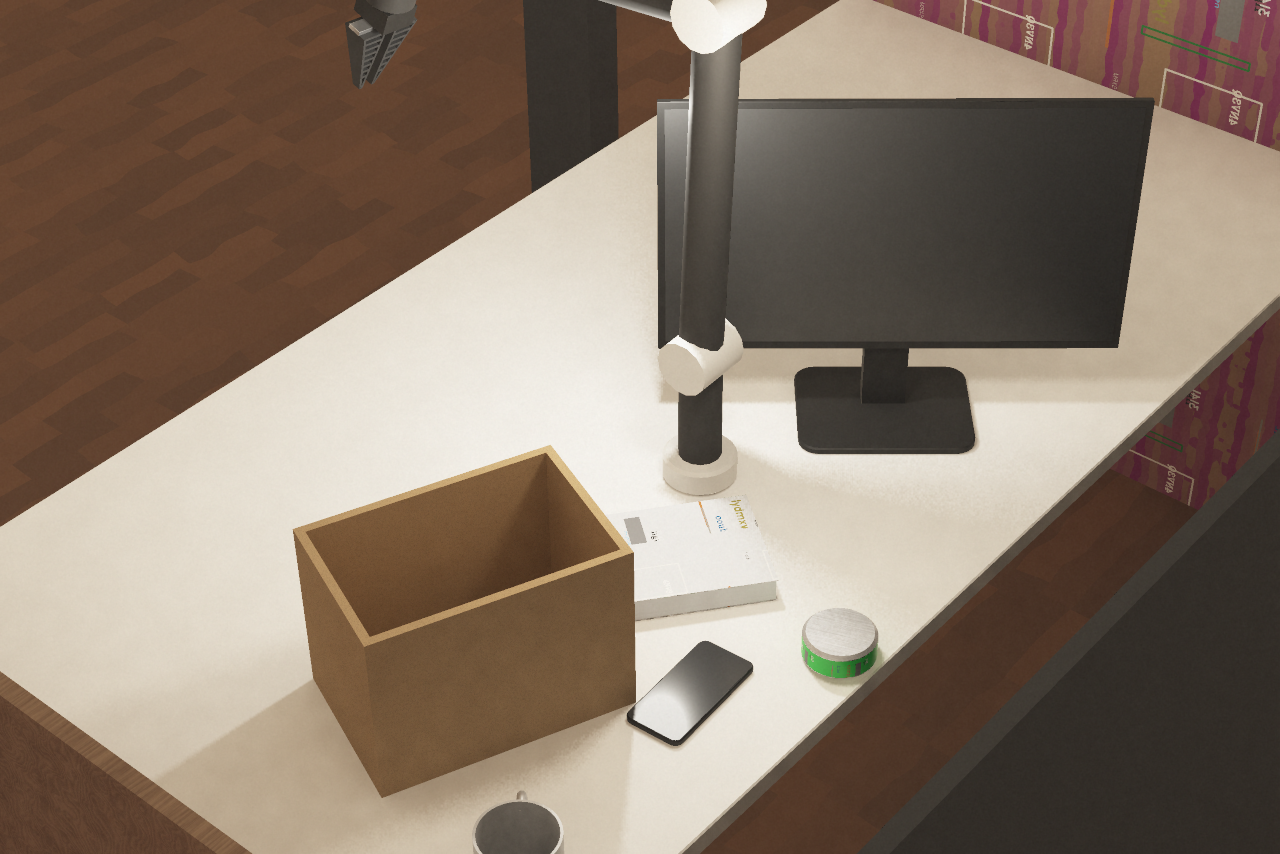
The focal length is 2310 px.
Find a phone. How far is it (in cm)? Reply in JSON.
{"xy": [689, 693], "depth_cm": 252.3}
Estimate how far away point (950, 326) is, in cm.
282.9
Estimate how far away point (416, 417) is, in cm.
292.1
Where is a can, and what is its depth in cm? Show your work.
Position in the image: (839, 643)
Opposite edges: (801, 643), (877, 643)
Apparent span = 877 - 801 = 76 px
Real span ~ 8.4 cm
Depth = focal length * real span / apparent span = 2310 * 8.4 / 76 = 255.3 cm
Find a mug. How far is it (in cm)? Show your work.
Position in the image: (518, 829)
Opposite edges: (475, 822), (560, 822)
Apparent span = 560 - 475 = 85 px
Real span ~ 8.4 cm
Depth = focal length * real span / apparent span = 2310 * 8.4 / 85 = 228.3 cm
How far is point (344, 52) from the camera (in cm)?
507.5
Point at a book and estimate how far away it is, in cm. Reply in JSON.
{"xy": [696, 557], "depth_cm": 266.2}
